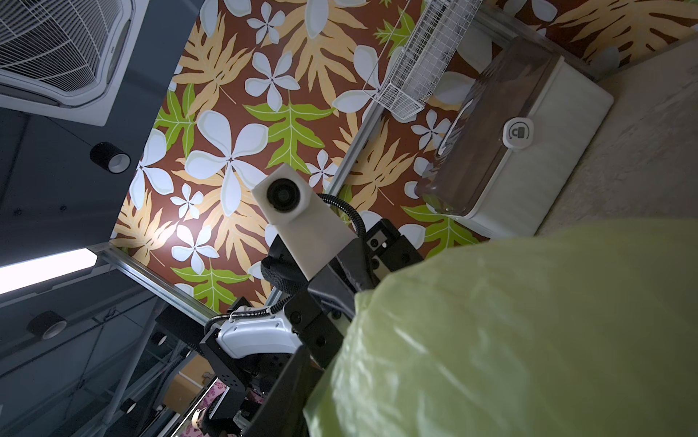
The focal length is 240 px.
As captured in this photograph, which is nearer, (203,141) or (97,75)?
(203,141)

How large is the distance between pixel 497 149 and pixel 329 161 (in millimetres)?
397

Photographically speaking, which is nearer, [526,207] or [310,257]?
[310,257]

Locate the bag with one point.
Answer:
(528,322)

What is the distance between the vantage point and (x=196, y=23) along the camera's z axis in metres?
0.652

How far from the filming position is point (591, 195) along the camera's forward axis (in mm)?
402

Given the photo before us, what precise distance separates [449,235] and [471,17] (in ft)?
1.502

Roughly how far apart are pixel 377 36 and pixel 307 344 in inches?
27.34

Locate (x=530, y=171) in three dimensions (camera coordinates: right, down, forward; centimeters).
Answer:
(34.2, -8.0, 45.7)

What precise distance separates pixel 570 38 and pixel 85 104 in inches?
90.71

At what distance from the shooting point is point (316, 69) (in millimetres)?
646

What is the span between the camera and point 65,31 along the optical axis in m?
1.218

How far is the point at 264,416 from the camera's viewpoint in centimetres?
6.2

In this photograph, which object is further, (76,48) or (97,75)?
(97,75)

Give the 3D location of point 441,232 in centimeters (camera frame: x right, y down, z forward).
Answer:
(26.1, 3.8, 68.3)

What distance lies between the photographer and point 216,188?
27.79 inches

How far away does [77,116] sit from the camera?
4.874 feet

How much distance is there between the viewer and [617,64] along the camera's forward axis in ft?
1.728
